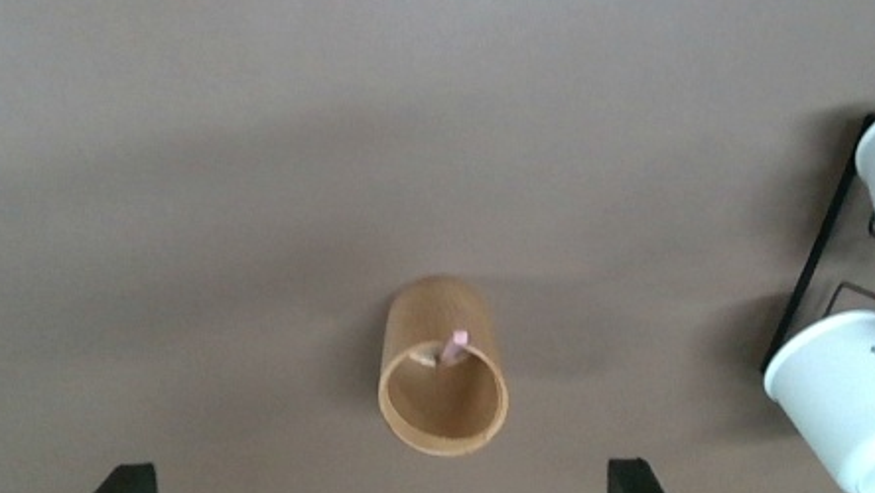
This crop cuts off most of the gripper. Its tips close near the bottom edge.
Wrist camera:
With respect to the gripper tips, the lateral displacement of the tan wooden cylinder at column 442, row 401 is 2 cm to the right.
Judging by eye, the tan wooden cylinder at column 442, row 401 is 54 cm from the camera.
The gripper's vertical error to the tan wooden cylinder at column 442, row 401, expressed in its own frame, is 13 cm down.
